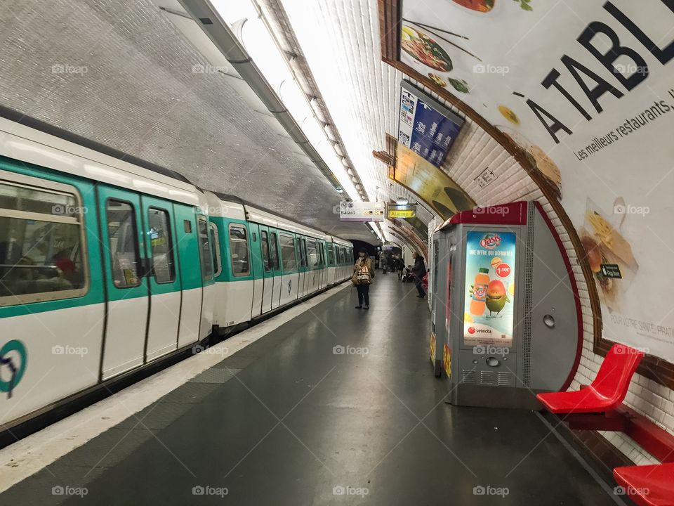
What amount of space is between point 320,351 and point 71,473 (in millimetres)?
4339

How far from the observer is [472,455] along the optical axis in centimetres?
352

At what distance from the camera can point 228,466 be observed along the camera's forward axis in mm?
3236

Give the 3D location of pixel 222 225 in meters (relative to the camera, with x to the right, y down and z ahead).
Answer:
(-2.14, -0.50, 8.25)

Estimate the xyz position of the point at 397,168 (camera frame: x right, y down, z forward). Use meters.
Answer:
(1.42, -1.98, 10.35)

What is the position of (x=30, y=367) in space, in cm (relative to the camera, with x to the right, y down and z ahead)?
(-247, 92, 356)

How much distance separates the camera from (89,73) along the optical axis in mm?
5871

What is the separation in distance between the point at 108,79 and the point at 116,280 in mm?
3267

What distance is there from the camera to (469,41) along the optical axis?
11.1 feet

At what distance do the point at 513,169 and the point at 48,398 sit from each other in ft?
17.4

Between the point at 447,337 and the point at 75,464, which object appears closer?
the point at 75,464

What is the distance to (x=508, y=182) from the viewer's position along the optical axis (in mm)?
5746

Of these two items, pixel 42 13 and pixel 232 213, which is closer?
pixel 42 13

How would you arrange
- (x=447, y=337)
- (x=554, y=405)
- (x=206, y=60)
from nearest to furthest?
(x=554, y=405) < (x=447, y=337) < (x=206, y=60)

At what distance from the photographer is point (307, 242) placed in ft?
50.1

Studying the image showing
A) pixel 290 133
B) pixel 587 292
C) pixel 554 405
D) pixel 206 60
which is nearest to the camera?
pixel 554 405

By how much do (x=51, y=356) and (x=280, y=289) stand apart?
789cm

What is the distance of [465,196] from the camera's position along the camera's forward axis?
28.0ft

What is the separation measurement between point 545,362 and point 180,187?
5103 millimetres

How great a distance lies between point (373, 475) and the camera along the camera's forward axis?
10.5 ft

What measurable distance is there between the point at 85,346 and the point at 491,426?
12.8ft

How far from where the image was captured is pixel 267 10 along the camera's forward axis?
431 centimetres
